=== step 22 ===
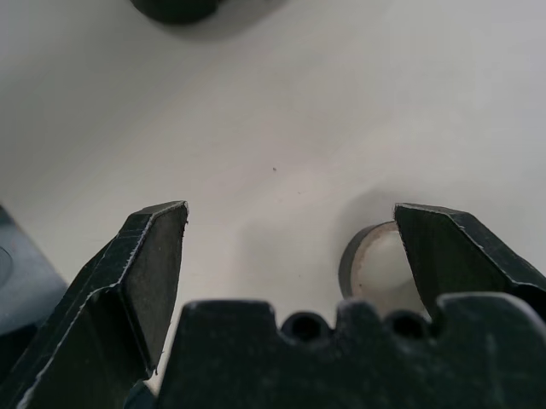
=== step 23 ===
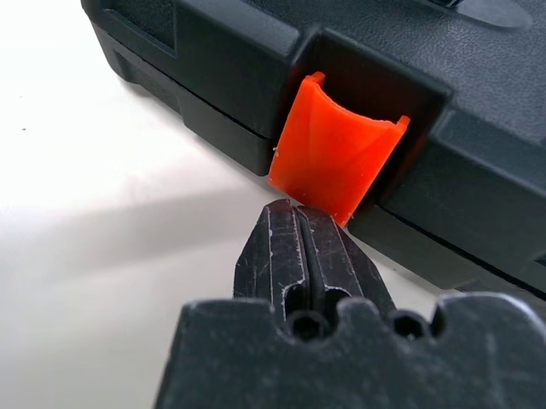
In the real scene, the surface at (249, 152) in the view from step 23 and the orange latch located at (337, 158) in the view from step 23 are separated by 1.7 inches, point to point.
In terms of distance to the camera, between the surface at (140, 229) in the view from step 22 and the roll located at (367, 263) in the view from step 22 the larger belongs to the roll located at (367, 263) in the view from step 22.
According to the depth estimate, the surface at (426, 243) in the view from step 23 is 3.5 inches from the camera.
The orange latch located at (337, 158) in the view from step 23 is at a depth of 3.2 inches.
